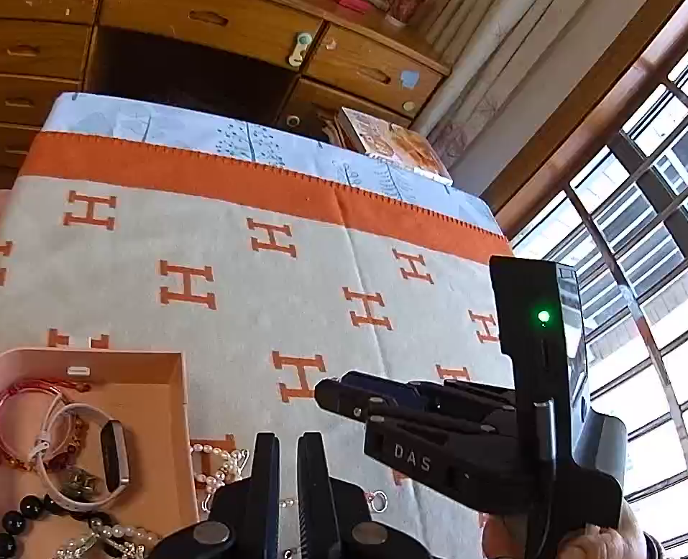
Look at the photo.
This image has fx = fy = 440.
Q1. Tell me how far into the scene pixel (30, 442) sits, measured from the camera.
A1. 21.1cm

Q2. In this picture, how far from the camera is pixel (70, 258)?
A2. 30.4cm

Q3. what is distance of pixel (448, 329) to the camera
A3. 47.4cm

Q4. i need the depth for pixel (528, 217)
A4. 107.3cm

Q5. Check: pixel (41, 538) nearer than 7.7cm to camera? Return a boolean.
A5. false

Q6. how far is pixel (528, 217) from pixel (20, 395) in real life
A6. 111.8cm

